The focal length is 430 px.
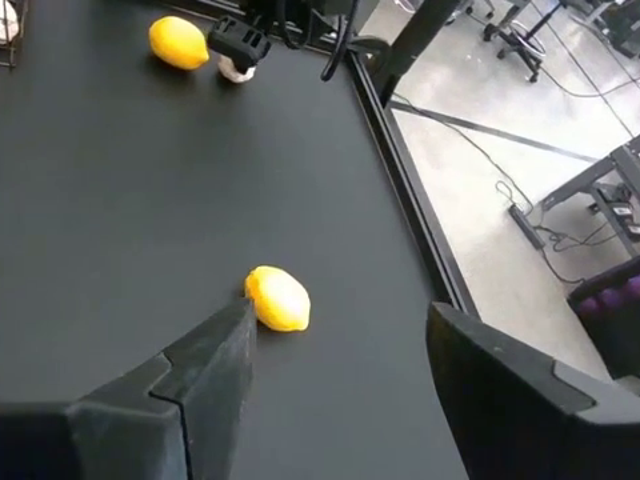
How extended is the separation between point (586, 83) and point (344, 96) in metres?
5.08

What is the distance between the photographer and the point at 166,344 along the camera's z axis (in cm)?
35.6

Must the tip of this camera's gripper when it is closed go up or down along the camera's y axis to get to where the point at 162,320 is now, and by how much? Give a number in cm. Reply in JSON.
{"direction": "down", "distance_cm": 5.0}

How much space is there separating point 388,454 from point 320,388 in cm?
8.9

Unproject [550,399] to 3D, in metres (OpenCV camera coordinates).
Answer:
(0.033, 0.023, 0.062)

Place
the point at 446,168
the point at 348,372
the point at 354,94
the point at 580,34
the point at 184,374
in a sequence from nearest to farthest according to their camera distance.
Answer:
the point at 184,374 < the point at 348,372 < the point at 354,94 < the point at 446,168 < the point at 580,34

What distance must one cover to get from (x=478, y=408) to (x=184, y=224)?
1.260 ft

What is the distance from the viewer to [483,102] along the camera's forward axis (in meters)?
3.23

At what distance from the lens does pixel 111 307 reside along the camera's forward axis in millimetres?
349

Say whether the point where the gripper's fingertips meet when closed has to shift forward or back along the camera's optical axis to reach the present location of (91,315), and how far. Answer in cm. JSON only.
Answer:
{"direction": "forward", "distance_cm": 22.9}

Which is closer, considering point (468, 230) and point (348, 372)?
point (348, 372)

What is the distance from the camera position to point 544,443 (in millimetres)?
63

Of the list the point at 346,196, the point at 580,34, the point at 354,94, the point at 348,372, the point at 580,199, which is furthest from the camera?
the point at 580,34

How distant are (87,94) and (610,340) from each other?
255.4cm

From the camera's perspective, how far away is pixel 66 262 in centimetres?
35.0

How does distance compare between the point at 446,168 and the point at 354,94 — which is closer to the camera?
the point at 354,94

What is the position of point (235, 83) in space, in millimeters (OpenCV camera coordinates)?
(-115, -211, 577)

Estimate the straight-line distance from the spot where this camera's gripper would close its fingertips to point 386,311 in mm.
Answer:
399

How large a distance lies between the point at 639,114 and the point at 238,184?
18.711 ft

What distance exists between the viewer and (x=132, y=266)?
1.235 ft

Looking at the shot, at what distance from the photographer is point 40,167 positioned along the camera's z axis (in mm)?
381

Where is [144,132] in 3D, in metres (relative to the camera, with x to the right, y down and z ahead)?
(-0.191, -0.117, 0.460)

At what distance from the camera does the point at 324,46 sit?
0.73 metres

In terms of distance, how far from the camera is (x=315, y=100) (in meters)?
0.65

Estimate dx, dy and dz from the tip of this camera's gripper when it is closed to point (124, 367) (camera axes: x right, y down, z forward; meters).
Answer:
(-0.160, 0.081, 0.222)

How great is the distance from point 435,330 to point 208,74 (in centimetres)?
54.7

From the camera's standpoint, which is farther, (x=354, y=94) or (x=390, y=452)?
(x=354, y=94)
